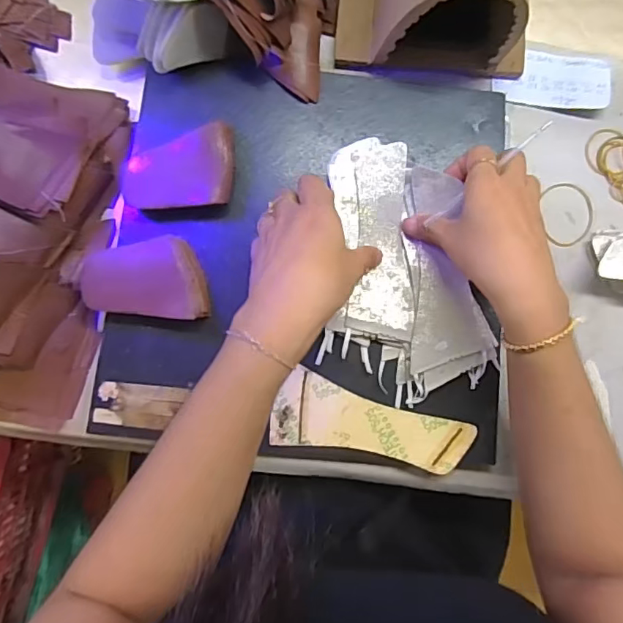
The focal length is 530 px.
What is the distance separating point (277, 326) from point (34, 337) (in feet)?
0.715

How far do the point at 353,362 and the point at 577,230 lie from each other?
0.749ft

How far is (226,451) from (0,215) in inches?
9.25

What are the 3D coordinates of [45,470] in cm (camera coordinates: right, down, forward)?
(-34.8, 20.5, 77.0)

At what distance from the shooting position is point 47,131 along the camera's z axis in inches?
15.42

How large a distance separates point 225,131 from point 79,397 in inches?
9.35

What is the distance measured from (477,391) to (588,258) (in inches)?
6.08

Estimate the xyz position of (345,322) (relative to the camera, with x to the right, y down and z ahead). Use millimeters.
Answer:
(29, 6, 402)

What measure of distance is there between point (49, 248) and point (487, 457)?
366 mm

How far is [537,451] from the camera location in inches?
13.27

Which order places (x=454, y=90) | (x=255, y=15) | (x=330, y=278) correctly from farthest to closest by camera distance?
(x=454, y=90) → (x=255, y=15) → (x=330, y=278)

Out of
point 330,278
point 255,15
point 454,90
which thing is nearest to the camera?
point 330,278

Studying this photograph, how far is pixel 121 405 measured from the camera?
0.419 m

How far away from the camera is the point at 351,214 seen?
0.405 metres

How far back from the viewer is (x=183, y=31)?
0.383 metres

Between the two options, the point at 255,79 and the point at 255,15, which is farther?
the point at 255,79

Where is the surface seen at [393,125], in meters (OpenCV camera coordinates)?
(0.070, -0.156, 0.421)

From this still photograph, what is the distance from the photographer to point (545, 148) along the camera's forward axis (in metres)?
0.436

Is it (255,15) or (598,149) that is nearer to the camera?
(255,15)

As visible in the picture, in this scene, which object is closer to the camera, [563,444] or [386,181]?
[563,444]

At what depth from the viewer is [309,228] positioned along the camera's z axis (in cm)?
33.9

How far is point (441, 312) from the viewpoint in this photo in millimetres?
401

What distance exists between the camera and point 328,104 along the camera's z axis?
42.4 cm
